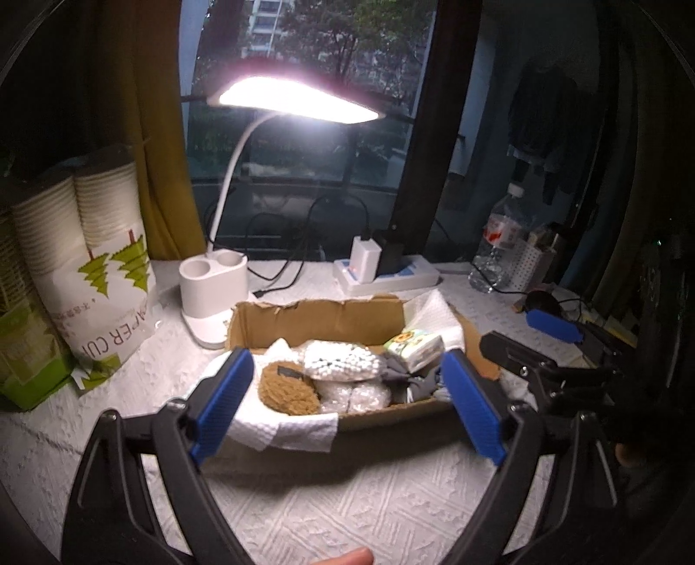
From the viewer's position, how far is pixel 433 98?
0.41 m

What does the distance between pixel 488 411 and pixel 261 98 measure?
0.18 meters

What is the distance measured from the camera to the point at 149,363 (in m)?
0.23

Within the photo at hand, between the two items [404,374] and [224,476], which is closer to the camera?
[224,476]

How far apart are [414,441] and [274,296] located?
0.881ft

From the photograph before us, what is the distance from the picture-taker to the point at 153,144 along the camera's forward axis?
24.7cm

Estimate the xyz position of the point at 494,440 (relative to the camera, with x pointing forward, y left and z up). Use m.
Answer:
(0.064, -0.048, -0.051)

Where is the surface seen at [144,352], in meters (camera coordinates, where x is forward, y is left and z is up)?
(0.237, 0.234, -0.084)

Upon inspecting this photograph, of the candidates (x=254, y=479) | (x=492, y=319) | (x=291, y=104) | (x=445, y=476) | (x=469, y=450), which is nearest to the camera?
(x=291, y=104)

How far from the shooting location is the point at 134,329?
217 millimetres

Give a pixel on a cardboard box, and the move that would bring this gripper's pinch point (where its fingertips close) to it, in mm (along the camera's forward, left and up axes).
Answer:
(321,321), offset (158, 26, -10)

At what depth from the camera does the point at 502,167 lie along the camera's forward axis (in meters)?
1.66

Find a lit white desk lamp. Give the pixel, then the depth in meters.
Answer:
[215, 282], 0.284 meters

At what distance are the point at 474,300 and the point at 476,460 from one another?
31.4cm

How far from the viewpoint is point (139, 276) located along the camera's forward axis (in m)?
0.22

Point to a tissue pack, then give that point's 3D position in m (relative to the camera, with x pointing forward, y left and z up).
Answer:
[414, 347], at (0.253, -0.069, -0.067)

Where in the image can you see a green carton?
(27, 370)

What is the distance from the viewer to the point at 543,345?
37.3 centimetres

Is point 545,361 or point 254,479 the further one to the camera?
point 254,479

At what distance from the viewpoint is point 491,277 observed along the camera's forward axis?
1.566ft

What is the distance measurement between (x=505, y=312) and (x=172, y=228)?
602 mm
